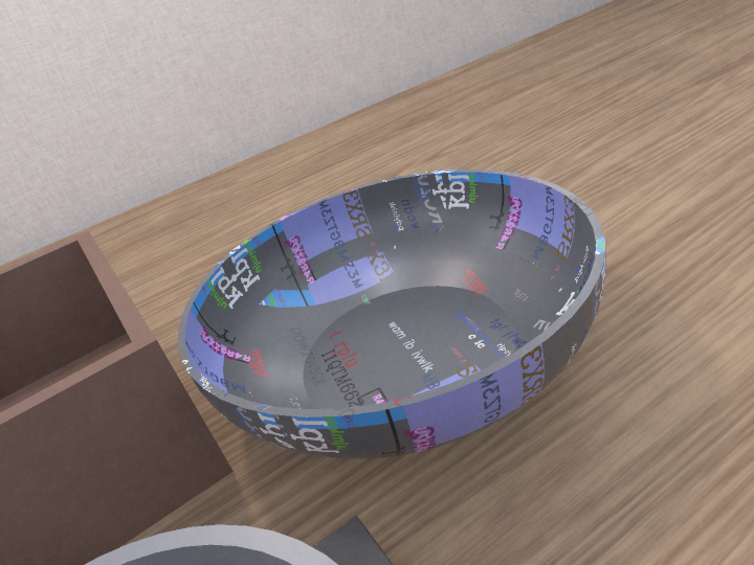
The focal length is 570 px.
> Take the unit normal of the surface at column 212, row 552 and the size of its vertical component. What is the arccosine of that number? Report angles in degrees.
89
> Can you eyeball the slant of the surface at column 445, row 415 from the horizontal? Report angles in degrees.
83
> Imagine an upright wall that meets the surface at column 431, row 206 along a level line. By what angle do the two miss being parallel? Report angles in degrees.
18
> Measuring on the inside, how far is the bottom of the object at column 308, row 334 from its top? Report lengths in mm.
57
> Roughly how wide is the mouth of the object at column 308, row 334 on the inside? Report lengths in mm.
201
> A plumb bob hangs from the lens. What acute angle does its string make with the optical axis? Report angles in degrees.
59
